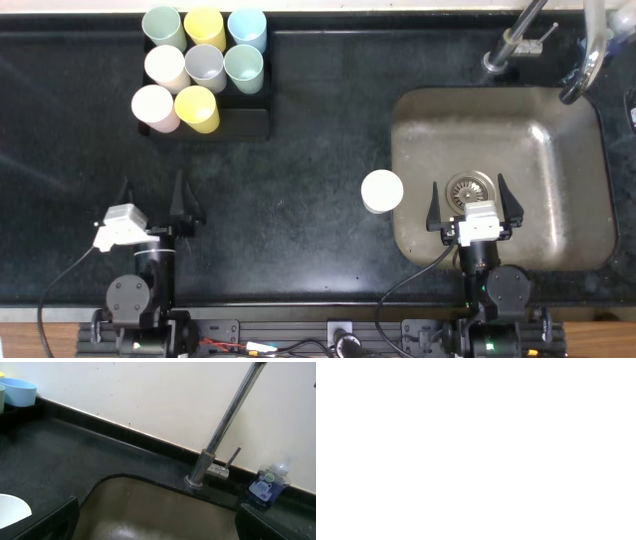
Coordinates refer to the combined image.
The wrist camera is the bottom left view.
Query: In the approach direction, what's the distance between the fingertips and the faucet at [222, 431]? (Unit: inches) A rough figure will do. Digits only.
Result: 11
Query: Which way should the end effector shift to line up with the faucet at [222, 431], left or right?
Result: right
